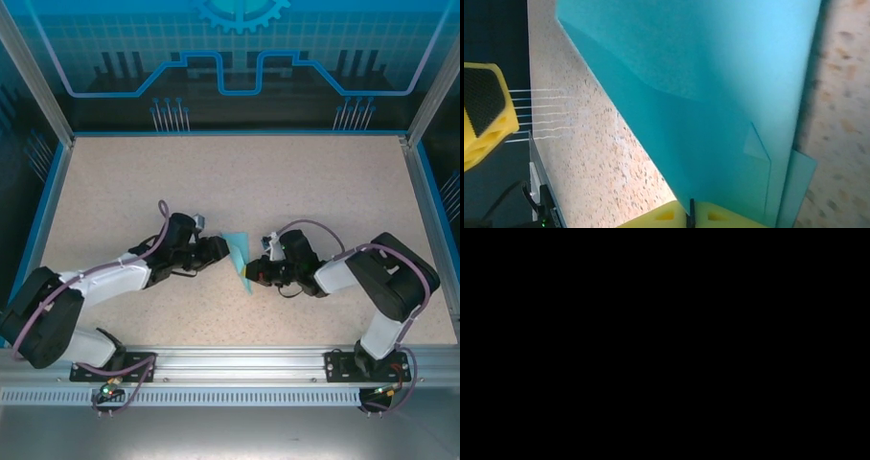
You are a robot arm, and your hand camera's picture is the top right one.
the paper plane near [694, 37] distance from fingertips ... 0.056 meters
